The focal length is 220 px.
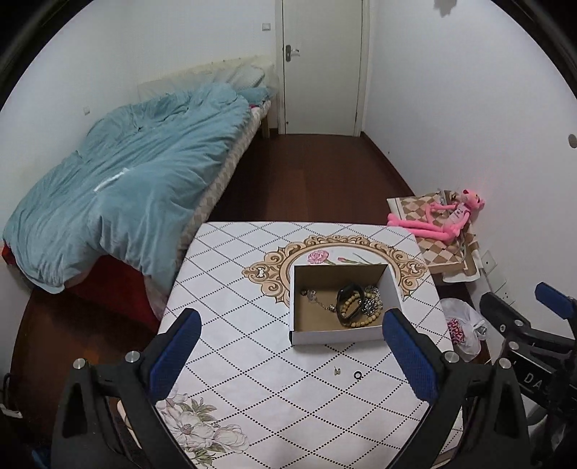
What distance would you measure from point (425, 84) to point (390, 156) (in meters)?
0.787

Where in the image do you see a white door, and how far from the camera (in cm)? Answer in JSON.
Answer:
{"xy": [321, 65], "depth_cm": 166.9}

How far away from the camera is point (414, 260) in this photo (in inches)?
18.36

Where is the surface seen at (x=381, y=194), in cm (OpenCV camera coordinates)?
(64.7, -36.2, 144.7)

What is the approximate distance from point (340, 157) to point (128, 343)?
2029 millimetres

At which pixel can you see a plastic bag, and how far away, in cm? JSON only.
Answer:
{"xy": [462, 324], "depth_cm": 58.8}

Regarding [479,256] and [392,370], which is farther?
[479,256]

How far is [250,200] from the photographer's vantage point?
4.529 feet

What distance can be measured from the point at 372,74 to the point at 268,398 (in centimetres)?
247.2

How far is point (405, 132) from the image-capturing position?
4.262 ft

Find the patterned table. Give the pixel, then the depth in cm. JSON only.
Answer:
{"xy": [234, 288], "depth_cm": 42.6}

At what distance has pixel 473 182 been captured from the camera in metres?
0.720

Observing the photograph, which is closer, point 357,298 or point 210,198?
point 357,298

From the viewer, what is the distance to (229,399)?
27.7cm

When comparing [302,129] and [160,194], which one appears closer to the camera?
[160,194]

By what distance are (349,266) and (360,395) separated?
0.224 m

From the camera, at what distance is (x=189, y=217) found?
52.8cm

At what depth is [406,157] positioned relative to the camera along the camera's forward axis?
136.4 centimetres

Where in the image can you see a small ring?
(357, 376)

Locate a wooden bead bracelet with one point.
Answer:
(365, 318)

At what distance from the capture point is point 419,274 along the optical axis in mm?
439

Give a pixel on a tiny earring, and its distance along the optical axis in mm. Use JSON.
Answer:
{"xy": [338, 370], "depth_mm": 313}

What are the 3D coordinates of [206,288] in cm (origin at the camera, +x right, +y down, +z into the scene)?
(-17.1, 8.7, 42.3)
